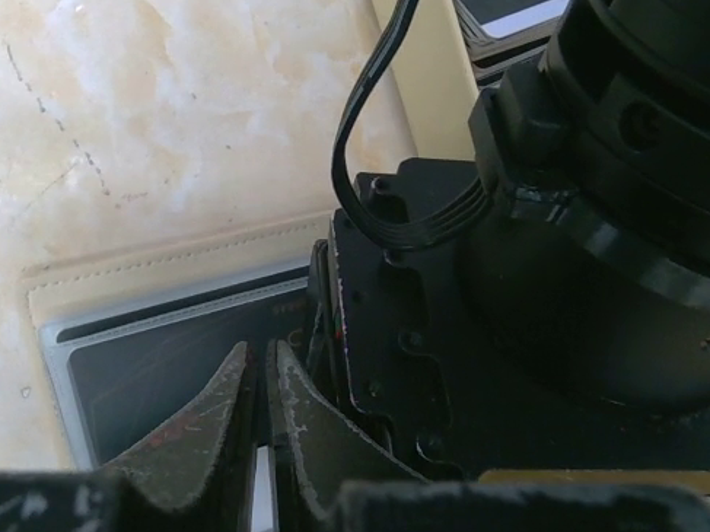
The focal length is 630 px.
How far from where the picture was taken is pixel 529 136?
0.096m

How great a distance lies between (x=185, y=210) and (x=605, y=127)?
132mm

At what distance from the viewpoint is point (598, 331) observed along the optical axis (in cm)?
10.4

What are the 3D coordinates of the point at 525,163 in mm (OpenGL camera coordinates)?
(25, 15, -99)

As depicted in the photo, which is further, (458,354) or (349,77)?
(349,77)

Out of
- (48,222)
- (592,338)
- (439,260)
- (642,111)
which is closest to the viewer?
(642,111)

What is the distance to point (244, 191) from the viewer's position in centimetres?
19.6

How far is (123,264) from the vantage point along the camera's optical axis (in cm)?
18.1

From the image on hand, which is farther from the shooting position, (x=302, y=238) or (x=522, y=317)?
(x=302, y=238)

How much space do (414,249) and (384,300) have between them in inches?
0.46

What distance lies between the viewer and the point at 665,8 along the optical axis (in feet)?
0.254

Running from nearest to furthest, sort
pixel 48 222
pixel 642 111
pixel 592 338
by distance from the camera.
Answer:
pixel 642 111 → pixel 592 338 → pixel 48 222

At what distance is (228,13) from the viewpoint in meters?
0.191

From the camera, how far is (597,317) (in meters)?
0.102

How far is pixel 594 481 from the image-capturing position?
109 millimetres

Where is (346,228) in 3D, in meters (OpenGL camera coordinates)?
(-0.002, 0.008, -0.135)

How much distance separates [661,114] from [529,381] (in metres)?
0.053

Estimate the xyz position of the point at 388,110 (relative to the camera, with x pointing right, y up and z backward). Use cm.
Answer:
(1.1, 5.3, -21.6)

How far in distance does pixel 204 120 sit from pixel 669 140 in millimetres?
140

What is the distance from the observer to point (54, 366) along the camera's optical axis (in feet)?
0.538

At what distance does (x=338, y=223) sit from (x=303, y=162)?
7.5cm

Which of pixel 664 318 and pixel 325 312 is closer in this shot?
pixel 664 318

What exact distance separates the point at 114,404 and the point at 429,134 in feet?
0.414
